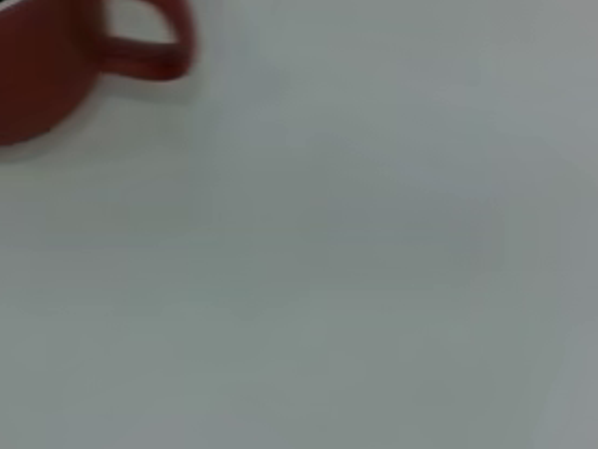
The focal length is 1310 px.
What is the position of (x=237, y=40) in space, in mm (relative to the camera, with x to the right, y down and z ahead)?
(-25, -72, 527)

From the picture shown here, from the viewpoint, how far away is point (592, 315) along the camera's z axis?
0.494 m

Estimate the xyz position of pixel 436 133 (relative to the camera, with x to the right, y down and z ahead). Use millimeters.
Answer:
(52, -35, 519)

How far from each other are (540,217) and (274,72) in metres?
0.116

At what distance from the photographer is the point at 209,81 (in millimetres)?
518

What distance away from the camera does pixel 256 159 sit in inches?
19.92

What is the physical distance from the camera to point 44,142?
499 millimetres

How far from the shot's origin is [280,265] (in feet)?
1.603

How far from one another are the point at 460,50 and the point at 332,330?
5.11 inches

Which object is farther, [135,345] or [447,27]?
[447,27]

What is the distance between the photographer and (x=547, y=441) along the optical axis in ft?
1.547

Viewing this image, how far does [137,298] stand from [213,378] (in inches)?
1.62

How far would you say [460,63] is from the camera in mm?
533

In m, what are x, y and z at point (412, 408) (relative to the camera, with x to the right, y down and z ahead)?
(0.040, 0.065, 0.471)

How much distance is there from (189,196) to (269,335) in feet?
0.205

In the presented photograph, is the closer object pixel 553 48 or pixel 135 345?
pixel 135 345

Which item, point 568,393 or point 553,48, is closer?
point 568,393

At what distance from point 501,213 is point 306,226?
7.3 centimetres

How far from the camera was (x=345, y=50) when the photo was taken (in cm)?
53.0

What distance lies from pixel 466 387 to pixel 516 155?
0.317 ft

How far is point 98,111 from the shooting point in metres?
0.507
